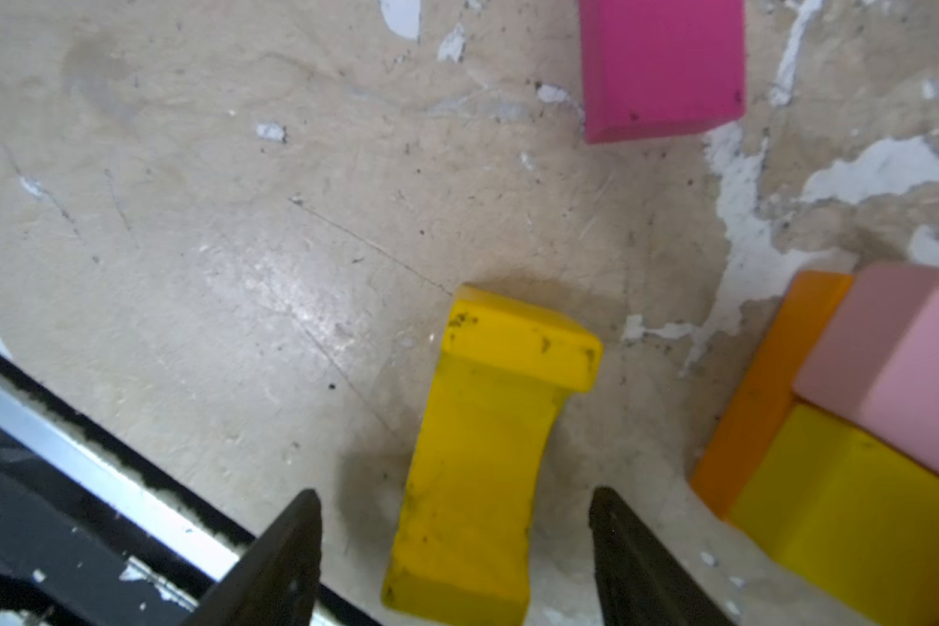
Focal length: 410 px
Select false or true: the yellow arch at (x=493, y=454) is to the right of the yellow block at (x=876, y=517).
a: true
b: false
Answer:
b: false
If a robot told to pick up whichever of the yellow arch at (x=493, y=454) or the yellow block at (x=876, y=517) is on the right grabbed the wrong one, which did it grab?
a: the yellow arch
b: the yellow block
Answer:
a: the yellow arch
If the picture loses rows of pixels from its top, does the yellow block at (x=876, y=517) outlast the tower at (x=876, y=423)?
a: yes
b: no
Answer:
a: yes
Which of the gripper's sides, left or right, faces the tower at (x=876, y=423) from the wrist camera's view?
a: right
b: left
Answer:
a: right
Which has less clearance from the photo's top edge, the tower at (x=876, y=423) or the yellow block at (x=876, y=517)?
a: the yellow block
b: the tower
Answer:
b: the tower
